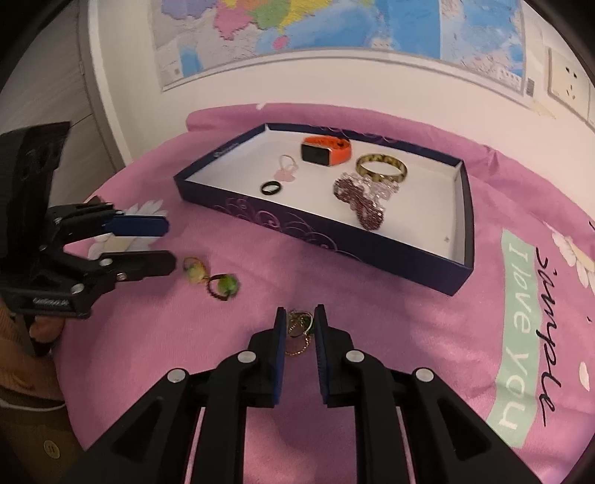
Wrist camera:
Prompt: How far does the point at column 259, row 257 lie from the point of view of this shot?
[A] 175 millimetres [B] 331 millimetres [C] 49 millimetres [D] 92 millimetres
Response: A

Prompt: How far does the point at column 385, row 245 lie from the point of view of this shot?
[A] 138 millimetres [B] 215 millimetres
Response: A

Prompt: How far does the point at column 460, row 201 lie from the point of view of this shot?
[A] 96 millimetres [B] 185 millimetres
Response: B

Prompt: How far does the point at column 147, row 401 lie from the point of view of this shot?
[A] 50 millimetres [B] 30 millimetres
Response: A

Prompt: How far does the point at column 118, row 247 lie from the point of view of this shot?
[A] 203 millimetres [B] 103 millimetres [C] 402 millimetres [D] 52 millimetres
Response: A

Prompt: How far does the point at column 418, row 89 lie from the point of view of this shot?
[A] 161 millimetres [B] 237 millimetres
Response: B

